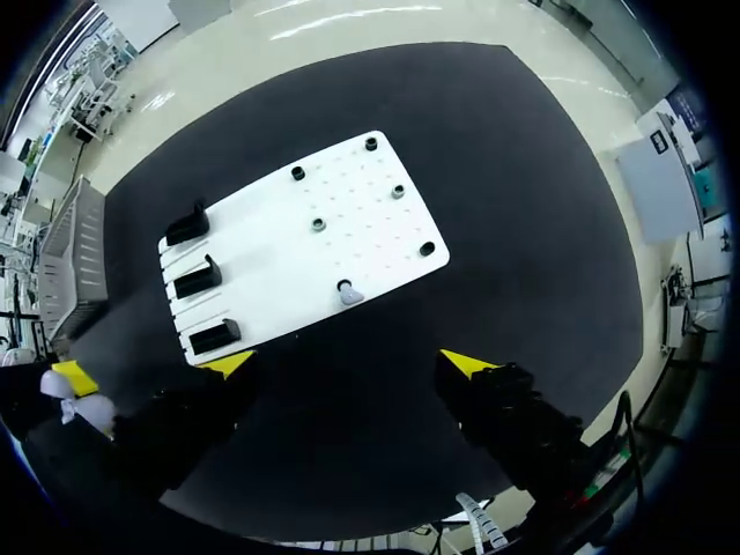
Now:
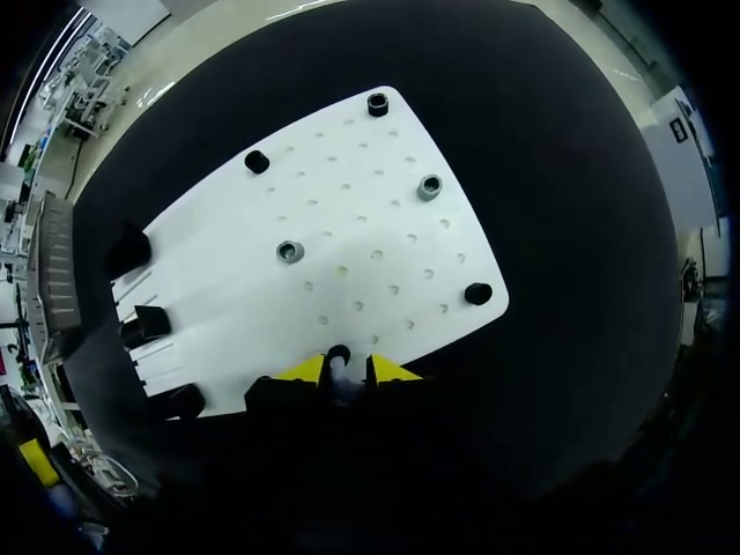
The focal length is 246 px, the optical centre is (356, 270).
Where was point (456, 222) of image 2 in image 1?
[414, 211]
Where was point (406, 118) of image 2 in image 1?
[387, 152]
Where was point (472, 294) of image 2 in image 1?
[423, 249]
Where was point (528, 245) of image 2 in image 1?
[463, 225]
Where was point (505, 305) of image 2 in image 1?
[447, 259]
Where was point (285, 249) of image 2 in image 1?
[316, 222]
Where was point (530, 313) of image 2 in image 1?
[467, 267]
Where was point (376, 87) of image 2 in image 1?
[370, 131]
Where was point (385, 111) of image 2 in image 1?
[375, 148]
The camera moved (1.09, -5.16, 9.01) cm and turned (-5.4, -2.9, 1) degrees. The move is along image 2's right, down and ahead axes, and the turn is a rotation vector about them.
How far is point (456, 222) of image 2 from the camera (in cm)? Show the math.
Same point in image 1: (414, 211)
Lens distortion: too large to triangulate
Estimated depth: about 12.2 cm
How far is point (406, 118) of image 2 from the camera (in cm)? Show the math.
Same point in image 1: (387, 152)
Lens distortion: too large to triangulate
Estimated depth: about 12.6 cm
